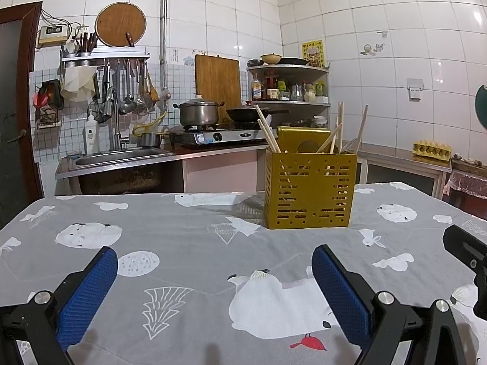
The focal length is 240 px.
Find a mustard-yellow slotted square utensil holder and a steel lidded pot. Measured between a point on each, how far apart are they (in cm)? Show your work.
Mustard-yellow slotted square utensil holder: at (309, 191), depth ≈ 36.6 cm
Steel lidded pot: at (197, 113), depth ≈ 138.3 cm
Gap in the image plane ≈ 50.0 cm
Depth gap = 138.3 - 36.6 = 101.7 cm
Straight-line distance = √(gap in the image plane² + depth gap²) = √(50.0² + 101.7²) = 113.3 cm
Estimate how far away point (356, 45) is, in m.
1.50
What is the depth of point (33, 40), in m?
0.99
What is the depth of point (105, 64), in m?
1.27
